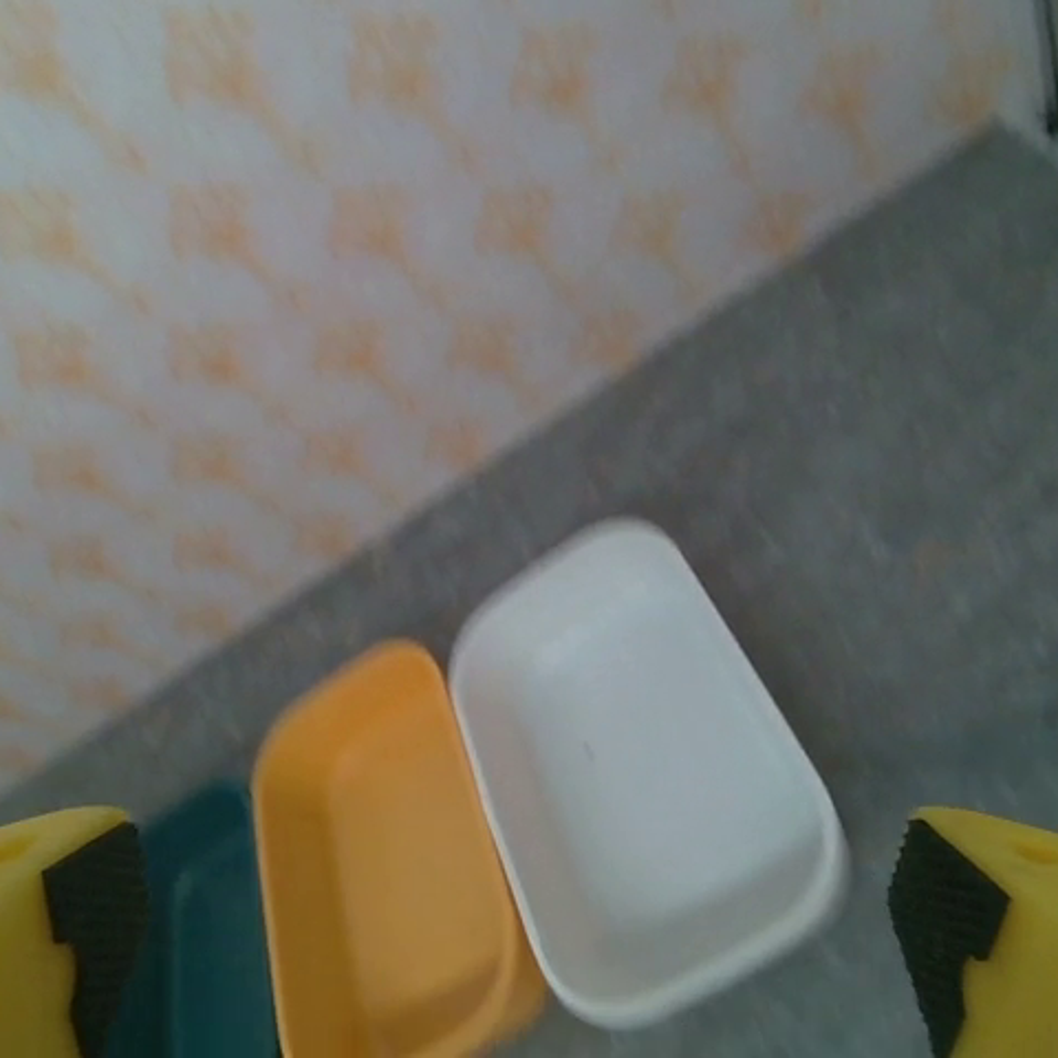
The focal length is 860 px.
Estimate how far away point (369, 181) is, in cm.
51.9
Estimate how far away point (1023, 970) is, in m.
0.070
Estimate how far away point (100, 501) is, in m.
0.647
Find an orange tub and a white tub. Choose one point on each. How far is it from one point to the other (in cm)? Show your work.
Orange tub: at (400, 948), depth ≈ 53.3 cm
White tub: at (660, 810), depth ≈ 48.3 cm
Offset in the image plane ≈ 18.5 cm
Depth offset = 53.3 − 48.3 = 5.0 cm
Distance = √(offset in the image plane² + depth offset²) = √(18.5² + 5.0²) = 19.2 cm
